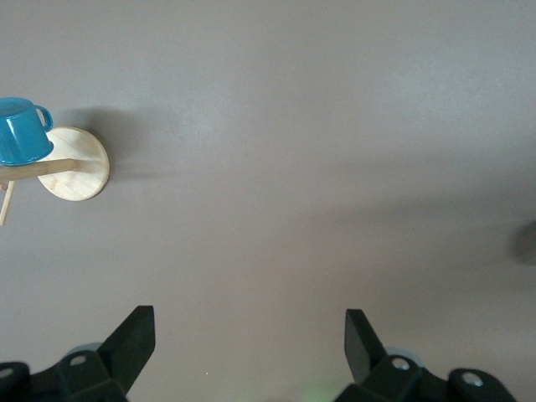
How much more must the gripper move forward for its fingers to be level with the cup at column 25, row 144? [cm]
28.2
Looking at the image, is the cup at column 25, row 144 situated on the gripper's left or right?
left
